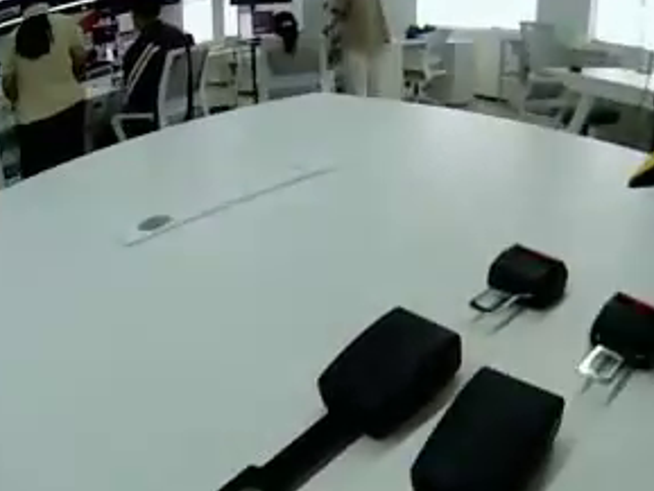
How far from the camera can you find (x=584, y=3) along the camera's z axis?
3.38m

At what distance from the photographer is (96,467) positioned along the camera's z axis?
0.24 metres

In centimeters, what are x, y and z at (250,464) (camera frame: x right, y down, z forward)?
(-4.5, 11.4, 23.4)

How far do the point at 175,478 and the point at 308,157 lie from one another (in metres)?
0.53

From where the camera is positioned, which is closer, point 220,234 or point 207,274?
point 207,274

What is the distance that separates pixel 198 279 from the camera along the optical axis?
1.348 ft

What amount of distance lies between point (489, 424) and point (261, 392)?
0.14m

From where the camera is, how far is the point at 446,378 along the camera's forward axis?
0.867 ft

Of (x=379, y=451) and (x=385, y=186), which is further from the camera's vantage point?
(x=385, y=186)

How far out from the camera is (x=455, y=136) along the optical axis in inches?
29.13

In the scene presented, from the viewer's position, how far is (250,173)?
2.155 ft

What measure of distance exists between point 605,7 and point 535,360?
4283mm

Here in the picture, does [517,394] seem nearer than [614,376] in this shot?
Yes

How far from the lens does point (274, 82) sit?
3764 millimetres

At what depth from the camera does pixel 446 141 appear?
723 mm

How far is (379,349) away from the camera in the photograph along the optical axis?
0.852 ft

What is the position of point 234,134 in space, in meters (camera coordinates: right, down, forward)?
(-0.178, -0.207, 0.873)

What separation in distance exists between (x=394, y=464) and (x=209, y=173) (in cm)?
54.1

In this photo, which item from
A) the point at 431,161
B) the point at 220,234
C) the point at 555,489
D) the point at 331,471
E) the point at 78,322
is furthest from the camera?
the point at 431,161

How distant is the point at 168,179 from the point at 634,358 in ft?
2.04

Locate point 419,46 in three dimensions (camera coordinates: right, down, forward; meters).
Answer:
(0.753, -1.768, 3.909)

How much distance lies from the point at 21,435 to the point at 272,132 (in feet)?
2.23

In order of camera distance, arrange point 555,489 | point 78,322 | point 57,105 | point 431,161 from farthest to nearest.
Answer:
point 57,105, point 431,161, point 78,322, point 555,489
